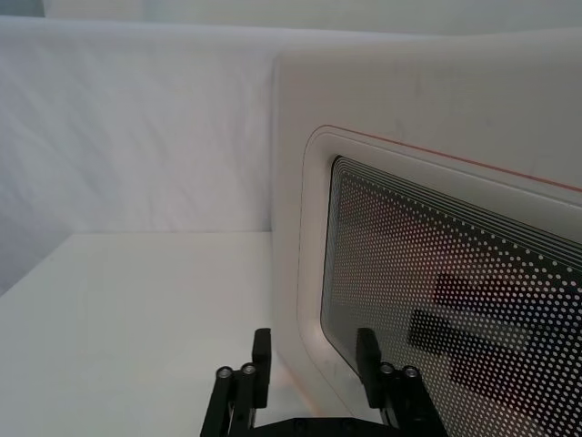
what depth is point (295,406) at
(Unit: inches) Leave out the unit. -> 11.1
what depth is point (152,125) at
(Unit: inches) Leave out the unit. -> 19.4
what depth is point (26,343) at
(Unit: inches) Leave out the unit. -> 13.0
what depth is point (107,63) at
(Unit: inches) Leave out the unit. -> 18.0
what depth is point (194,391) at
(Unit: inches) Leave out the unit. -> 11.7
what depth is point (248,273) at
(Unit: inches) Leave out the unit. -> 18.2
